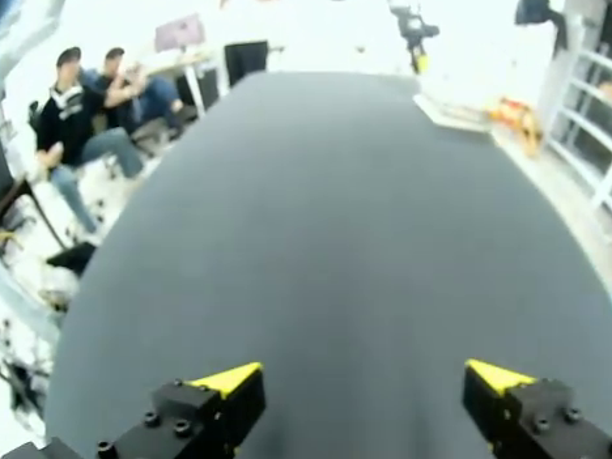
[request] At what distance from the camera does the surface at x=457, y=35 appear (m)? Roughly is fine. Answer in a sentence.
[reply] Seen from the camera, the surface at x=457, y=35 lies at a depth of 1.93 m.
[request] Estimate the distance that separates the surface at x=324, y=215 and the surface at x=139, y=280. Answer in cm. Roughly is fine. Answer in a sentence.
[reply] From the surface at x=324, y=215 to the surface at x=139, y=280 it is 22 cm.
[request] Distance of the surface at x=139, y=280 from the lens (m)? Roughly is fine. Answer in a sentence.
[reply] The estimated depth of the surface at x=139, y=280 from the camera is 0.26 m.
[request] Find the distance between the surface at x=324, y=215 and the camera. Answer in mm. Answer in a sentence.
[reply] The surface at x=324, y=215 sits 315 mm from the camera.
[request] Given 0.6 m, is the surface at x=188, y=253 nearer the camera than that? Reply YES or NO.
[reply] YES
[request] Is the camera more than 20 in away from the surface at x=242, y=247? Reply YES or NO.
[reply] NO
